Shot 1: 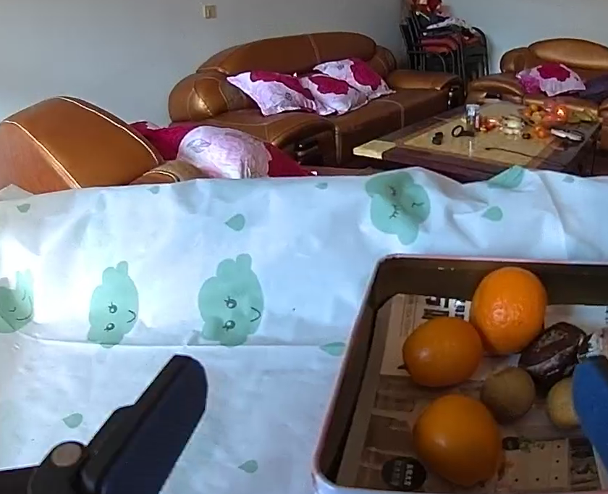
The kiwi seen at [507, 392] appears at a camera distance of 17 centimeters.
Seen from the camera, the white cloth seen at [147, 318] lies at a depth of 29 centimeters.
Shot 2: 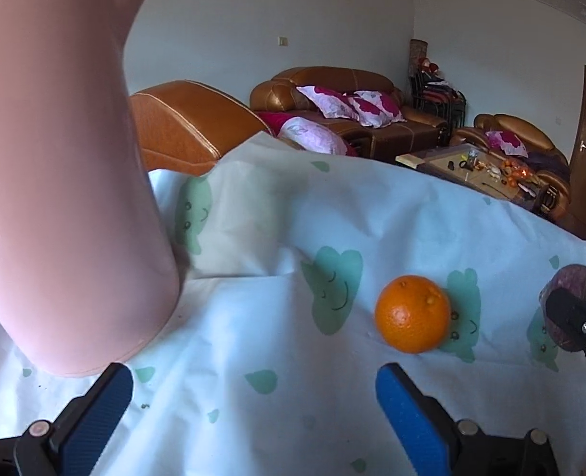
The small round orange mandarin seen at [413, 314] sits 15 centimeters from the camera.
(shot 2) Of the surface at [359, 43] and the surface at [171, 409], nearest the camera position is the surface at [171, 409].
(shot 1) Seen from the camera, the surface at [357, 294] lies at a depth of 27 centimeters.
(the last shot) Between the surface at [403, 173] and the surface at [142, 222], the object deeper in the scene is the surface at [403, 173].
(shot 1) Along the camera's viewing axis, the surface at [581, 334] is 18 centimeters out.
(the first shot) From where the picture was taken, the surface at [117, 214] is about 33 centimeters away.
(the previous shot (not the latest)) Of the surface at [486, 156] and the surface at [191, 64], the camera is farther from the surface at [191, 64].
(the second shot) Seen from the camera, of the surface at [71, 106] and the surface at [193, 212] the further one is the surface at [193, 212].
